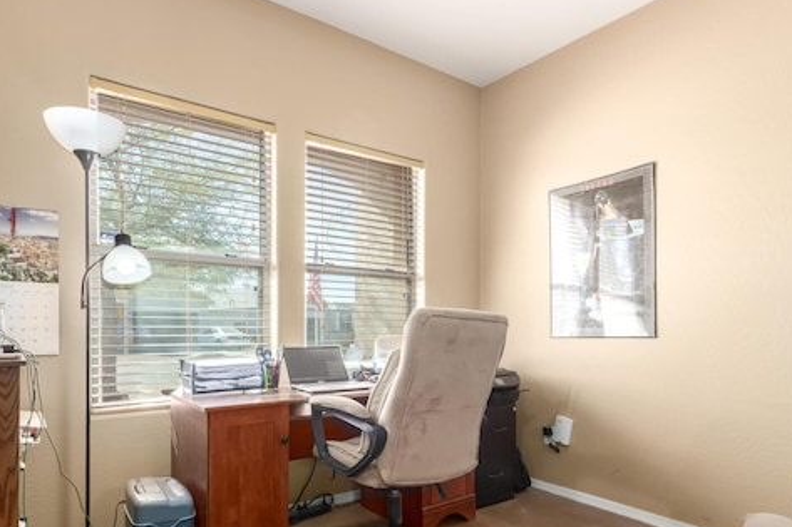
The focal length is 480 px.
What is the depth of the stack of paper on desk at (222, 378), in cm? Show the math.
Edge pixels: (180, 377), (263, 372)
True size ≈ 38.6 cm
Size in the image = √((263 - 180)² + (377 - 372)²) = 83 px
Distance = focal length · true size / size in the image = 480 · 38.6 / 83 = 223.2 cm
